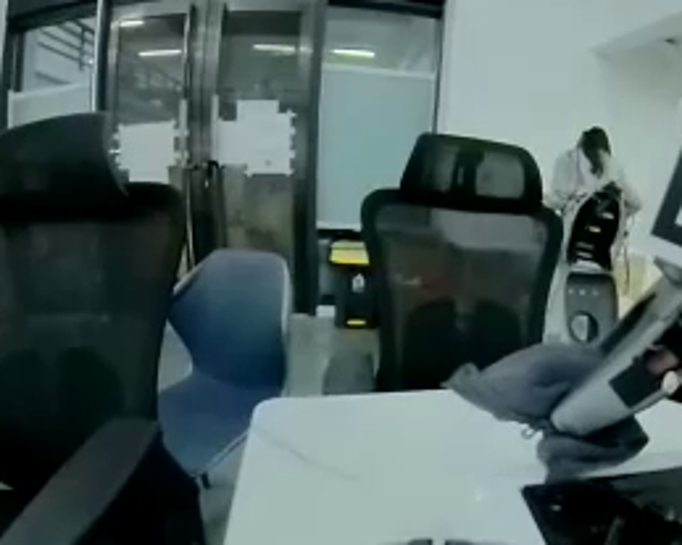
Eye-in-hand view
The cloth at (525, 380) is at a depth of 8.2 inches.
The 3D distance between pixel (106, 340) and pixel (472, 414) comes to 23.7 inches.
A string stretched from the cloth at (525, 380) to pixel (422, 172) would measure 30.9 inches.
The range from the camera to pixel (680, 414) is 14.4 inches.
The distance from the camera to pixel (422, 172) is 36.5 inches.
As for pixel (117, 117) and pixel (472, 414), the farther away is pixel (117, 117).
